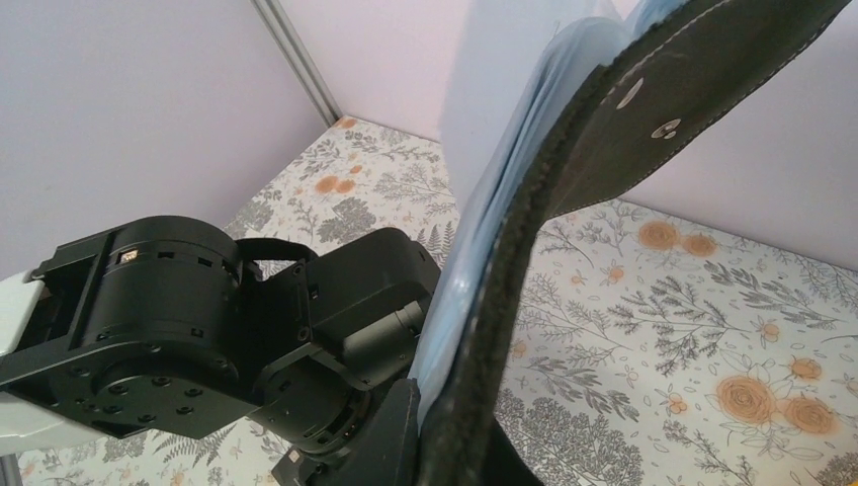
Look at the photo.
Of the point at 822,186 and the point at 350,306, the point at 822,186 is lower.
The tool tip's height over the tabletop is 32.7 centimetres.
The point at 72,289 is 32.5 centimetres above the tabletop.
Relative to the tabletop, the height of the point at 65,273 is 32.9 centimetres.
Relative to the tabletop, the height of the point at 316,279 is 27.6 centimetres.
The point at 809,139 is 13.0 centimetres above the tabletop.
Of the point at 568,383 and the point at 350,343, the point at 350,343 is higher.
